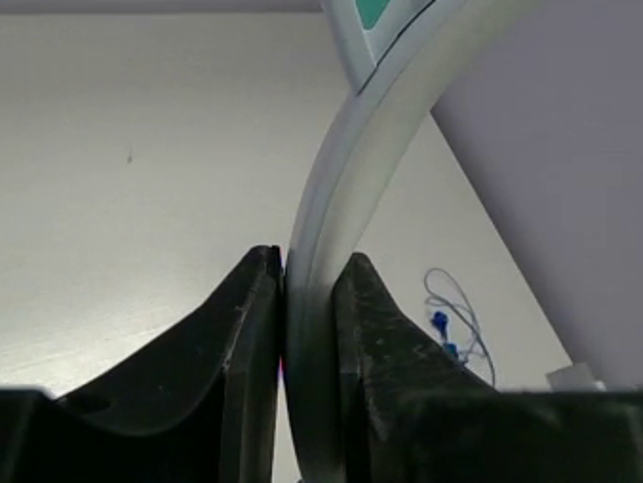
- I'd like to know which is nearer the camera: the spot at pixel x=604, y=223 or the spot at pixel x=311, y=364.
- The spot at pixel x=311, y=364
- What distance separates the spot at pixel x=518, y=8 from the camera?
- Approx. 123 mm
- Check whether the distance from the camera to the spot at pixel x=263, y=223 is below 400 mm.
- Nope
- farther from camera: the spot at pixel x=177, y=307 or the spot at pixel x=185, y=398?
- The spot at pixel x=177, y=307
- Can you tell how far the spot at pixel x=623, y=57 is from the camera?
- Approx. 812 mm
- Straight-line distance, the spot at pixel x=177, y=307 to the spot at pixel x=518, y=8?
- Approx. 615 mm
